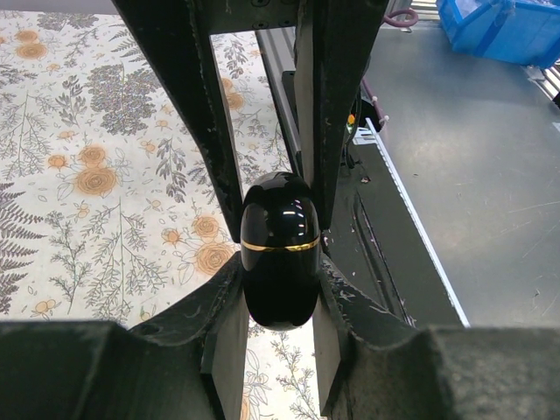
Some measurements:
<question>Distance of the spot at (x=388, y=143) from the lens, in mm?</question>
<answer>around 541 mm</answer>
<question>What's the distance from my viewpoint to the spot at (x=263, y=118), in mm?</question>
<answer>around 539 mm</answer>
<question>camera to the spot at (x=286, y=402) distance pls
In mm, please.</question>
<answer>around 324 mm</answer>
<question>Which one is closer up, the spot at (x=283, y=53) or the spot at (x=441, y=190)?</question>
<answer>the spot at (x=441, y=190)</answer>
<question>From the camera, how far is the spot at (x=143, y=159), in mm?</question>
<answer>around 465 mm</answer>
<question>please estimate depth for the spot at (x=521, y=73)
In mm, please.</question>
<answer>around 717 mm</answer>
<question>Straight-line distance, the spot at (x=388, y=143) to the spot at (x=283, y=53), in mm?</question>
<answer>around 250 mm</answer>
